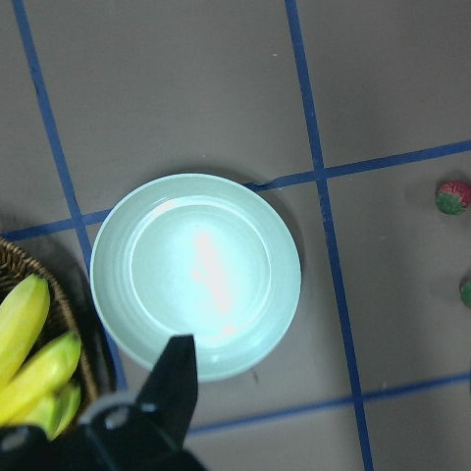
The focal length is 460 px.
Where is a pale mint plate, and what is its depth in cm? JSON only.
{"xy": [195, 257], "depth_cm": 44.5}
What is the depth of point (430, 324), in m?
0.47
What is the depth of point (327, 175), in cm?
44.0
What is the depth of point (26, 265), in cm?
41.4
